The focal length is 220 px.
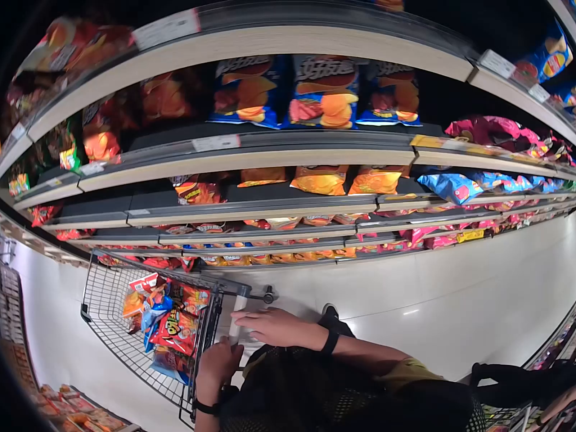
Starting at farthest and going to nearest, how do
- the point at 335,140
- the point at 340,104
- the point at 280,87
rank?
the point at 335,140 → the point at 280,87 → the point at 340,104

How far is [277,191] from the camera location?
68.9 cm

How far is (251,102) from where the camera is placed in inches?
15.43

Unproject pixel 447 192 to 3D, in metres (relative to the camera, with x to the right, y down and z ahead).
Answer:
(0.523, -0.074, 0.594)

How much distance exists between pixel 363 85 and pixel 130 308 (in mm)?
1161

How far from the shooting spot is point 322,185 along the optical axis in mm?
627

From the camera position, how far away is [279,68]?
1.198 ft

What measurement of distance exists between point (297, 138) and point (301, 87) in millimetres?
109

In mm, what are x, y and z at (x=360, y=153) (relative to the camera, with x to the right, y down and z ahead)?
(146, -128, 426)

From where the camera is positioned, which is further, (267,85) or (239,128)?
(239,128)

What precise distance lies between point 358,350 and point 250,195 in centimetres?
52.3

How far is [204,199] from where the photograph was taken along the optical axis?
0.621 m

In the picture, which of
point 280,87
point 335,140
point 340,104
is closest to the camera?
point 340,104

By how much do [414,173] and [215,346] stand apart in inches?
32.22

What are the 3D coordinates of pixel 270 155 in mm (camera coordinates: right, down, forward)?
(-36, -118, 428)

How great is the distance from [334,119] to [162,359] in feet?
3.085

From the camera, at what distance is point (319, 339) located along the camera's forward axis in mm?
384

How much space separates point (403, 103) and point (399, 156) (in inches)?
4.90

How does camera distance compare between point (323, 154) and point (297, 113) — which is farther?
point (323, 154)

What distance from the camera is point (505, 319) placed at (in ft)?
4.679

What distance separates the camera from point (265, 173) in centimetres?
65.1

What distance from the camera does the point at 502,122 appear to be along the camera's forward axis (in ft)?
0.940
